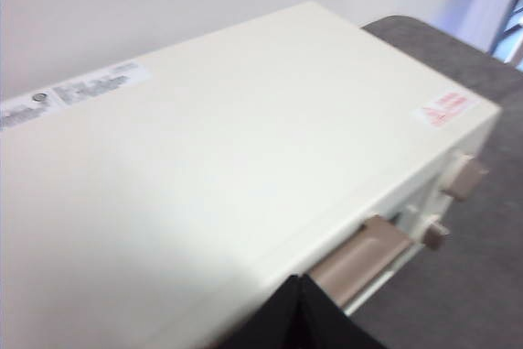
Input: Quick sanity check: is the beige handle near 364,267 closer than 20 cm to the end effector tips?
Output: yes
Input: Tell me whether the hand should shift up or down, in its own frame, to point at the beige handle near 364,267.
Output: down
